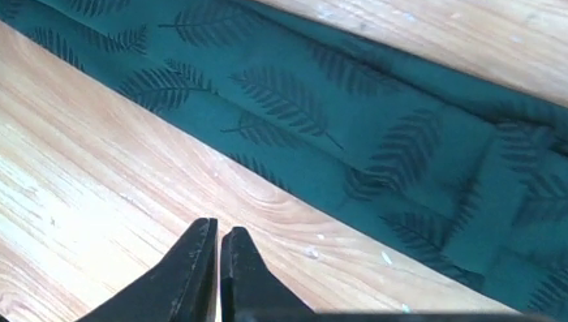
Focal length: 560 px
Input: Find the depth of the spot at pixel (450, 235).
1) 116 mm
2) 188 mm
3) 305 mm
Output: 2
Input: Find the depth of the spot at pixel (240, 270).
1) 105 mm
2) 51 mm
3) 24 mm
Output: 1
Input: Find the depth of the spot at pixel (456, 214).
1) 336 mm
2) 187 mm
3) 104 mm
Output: 2
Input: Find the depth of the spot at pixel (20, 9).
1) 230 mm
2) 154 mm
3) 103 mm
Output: 1
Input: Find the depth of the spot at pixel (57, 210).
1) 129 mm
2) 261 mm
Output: 2
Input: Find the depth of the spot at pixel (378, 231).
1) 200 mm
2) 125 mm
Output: 1
